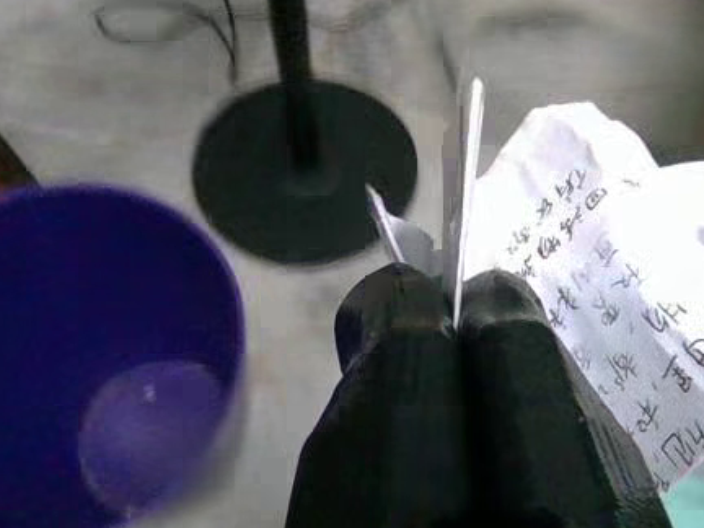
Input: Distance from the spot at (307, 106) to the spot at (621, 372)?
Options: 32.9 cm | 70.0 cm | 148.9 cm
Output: 70.0 cm
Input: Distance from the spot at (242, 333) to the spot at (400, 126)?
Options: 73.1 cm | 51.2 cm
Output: 51.2 cm
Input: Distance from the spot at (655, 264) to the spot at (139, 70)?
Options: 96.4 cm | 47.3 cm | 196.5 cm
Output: 96.4 cm
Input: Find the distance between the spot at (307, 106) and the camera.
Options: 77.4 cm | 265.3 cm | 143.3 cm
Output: 77.4 cm
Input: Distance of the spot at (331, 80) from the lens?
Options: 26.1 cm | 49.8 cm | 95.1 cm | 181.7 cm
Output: 95.1 cm
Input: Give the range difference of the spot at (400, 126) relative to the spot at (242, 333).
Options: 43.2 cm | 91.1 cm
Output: 43.2 cm
